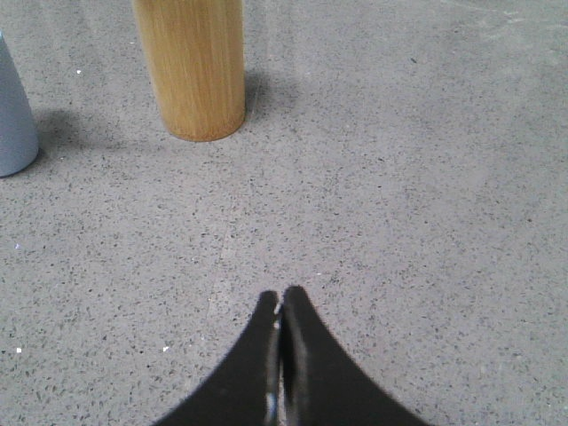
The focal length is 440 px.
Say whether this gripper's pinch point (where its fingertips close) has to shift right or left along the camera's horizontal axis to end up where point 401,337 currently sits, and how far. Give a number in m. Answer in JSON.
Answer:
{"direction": "right", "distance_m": 0.073}

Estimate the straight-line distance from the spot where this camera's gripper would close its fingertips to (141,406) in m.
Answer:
0.175

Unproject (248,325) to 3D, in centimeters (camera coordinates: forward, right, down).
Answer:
(9.3, -0.7, 2.6)

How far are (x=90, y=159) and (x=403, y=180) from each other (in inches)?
10.55

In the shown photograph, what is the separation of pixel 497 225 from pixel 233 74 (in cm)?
24.3

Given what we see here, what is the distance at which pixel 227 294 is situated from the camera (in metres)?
0.295

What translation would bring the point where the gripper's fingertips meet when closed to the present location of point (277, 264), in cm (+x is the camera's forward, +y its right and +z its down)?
(19.6, -0.6, 1.2)

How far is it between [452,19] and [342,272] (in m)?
0.425

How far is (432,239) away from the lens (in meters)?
0.331

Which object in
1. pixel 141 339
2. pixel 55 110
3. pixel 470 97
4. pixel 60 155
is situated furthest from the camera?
pixel 470 97

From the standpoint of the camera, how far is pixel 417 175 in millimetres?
377

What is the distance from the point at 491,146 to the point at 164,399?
0.342m

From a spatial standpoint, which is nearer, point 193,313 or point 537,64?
point 193,313

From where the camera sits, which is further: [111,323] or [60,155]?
[60,155]

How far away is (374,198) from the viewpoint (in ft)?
1.172

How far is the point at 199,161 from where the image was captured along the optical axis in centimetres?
37.9

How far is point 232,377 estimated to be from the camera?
7.4 centimetres

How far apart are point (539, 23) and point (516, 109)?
20.9 centimetres

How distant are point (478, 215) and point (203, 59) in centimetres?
24.6

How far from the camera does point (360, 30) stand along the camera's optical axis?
543mm

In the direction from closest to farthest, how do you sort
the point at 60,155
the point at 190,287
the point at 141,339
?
1. the point at 141,339
2. the point at 190,287
3. the point at 60,155

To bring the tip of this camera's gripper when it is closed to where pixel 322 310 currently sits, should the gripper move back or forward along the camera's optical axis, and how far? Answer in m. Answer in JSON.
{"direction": "forward", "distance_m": 0.173}

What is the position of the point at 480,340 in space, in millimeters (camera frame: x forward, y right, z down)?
(278, 126, 87)

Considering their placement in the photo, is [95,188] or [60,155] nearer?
[95,188]

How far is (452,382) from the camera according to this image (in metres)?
0.260

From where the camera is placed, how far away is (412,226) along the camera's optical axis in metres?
0.338

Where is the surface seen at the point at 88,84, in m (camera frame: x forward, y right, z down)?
(0.451, -0.197, -0.121)
